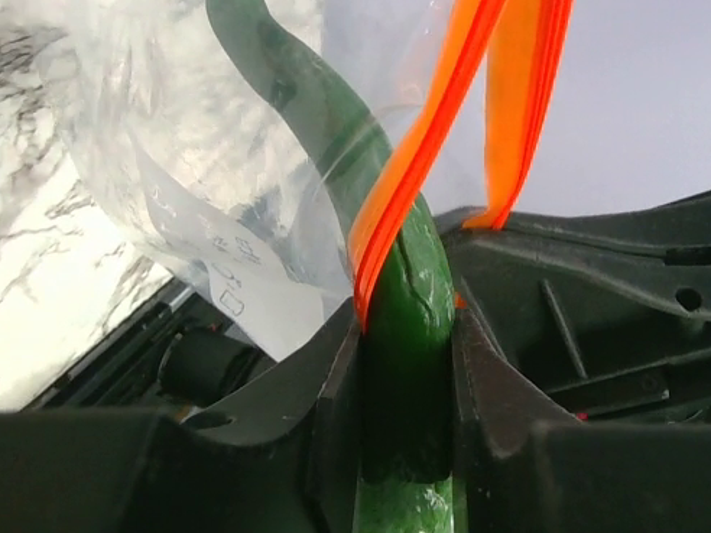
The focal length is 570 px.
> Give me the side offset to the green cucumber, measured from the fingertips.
right by 0.3 centimeters
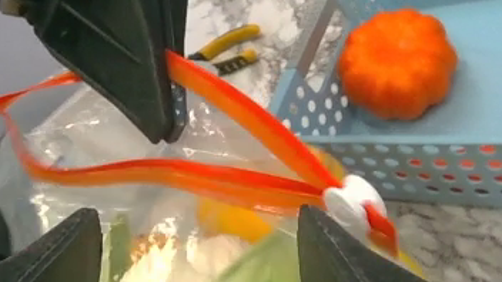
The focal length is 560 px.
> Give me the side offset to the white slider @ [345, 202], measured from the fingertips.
right by 4.6 centimeters
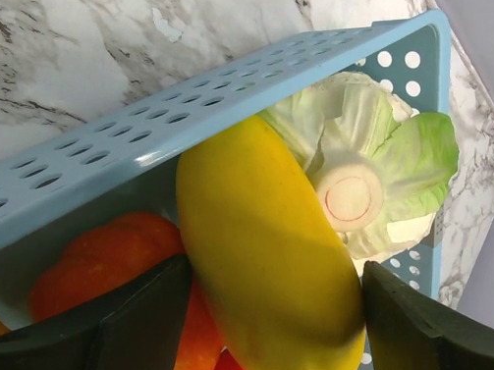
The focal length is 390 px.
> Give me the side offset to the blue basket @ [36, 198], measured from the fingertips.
left by 5.0 centimeters
